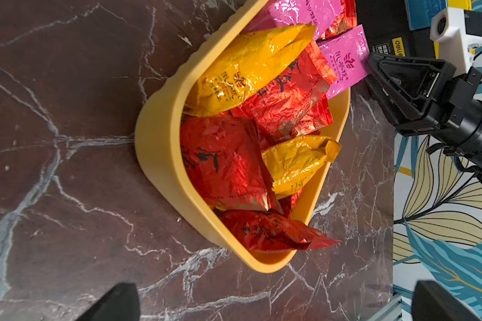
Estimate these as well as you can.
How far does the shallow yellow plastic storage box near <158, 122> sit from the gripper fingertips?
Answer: about 4.5 in
